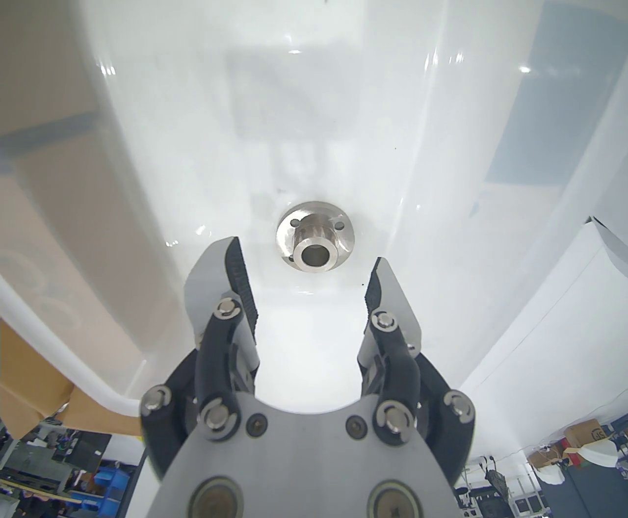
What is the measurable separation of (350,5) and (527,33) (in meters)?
0.090

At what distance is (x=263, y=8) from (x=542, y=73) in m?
0.147

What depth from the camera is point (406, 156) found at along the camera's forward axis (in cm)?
13.8

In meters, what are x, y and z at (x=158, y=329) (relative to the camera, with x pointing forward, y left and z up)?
(0.172, 0.111, -0.051)

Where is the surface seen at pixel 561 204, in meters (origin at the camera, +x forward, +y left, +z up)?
(0.158, -0.187, 0.043)

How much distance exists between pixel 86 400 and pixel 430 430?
16.51 inches

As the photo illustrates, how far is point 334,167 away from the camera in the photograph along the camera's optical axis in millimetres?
142

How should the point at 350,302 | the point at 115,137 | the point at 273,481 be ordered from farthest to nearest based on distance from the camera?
the point at 350,302
the point at 115,137
the point at 273,481

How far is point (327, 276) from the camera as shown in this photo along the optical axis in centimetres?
19.5

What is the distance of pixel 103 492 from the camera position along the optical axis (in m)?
3.452

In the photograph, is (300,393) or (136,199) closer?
(136,199)

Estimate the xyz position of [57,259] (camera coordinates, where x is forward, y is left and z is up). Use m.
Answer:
(0.099, 0.113, 0.001)

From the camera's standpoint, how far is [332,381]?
0.311 m

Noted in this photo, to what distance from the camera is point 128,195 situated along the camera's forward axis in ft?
0.472

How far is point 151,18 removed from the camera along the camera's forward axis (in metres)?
0.098

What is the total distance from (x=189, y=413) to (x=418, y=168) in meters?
0.164

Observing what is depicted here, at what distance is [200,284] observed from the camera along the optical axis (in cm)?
9.6

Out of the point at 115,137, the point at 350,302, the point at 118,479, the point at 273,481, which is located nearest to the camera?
the point at 273,481

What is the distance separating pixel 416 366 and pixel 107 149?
0.608 feet

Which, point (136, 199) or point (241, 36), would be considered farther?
point (136, 199)

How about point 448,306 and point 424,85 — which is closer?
point 424,85

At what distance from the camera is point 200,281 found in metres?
0.096

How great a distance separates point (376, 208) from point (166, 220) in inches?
5.75
